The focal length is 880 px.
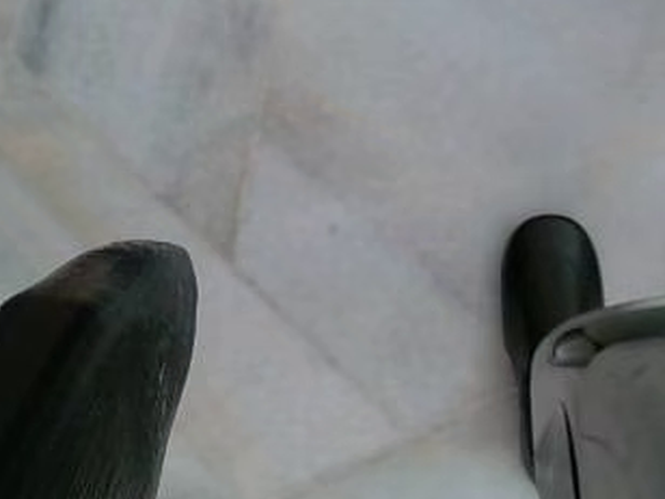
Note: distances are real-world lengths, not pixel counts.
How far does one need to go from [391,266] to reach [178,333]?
1.798 ft

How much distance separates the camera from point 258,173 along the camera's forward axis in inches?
26.23

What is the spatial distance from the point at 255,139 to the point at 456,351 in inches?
8.59

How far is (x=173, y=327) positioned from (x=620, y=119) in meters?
0.57

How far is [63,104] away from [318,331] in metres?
0.27

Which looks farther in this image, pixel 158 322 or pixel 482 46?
pixel 482 46

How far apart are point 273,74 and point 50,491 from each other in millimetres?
621

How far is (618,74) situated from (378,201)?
0.651 ft

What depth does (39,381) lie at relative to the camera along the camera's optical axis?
6.8 cm

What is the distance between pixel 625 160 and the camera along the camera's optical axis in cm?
61.4

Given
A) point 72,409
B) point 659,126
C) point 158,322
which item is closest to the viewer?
point 72,409

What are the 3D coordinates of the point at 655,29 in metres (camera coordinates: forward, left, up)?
(0.615, -0.235, 0.161)

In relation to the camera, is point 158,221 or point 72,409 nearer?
point 72,409

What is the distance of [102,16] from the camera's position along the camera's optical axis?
2.287ft

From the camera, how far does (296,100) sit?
663 mm

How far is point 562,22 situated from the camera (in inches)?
24.68

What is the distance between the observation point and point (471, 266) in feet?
2.08

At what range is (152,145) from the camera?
683 mm

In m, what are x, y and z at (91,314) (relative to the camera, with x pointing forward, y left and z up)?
(0.077, 0.020, -0.005)

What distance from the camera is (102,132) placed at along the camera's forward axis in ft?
2.27

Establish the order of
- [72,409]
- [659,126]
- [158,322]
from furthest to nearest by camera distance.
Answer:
[659,126] > [158,322] > [72,409]

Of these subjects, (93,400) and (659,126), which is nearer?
(93,400)

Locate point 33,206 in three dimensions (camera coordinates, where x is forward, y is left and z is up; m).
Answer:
(0.702, 0.232, 0.034)
